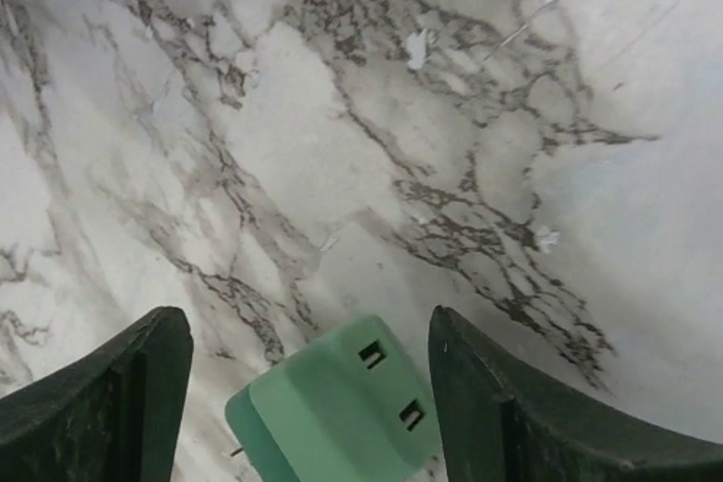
Prompt: how much do we shift the wrist sideways to center the fingers on the green plug at (331, 419)
Response: 0.6 cm to the right, more or less.

